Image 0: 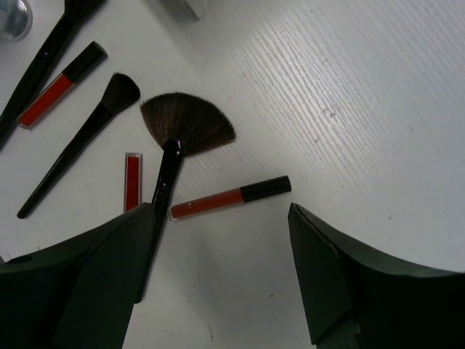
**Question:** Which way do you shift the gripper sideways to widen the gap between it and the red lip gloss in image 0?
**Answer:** right

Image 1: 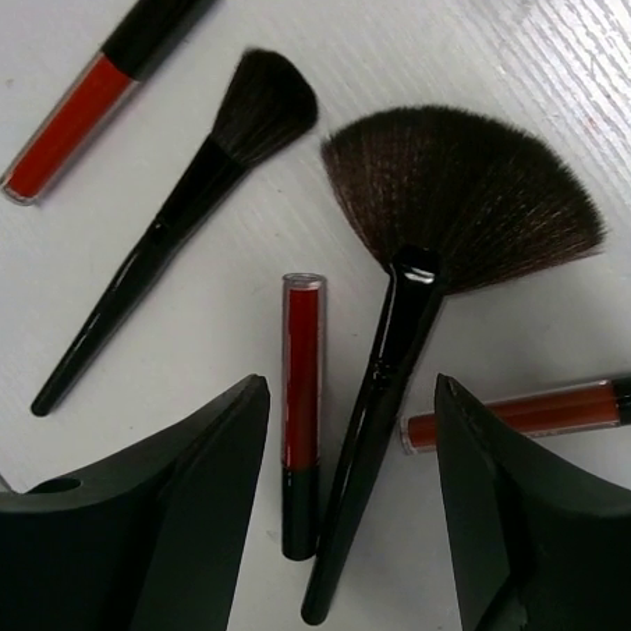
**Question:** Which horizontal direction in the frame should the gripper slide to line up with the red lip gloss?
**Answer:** left

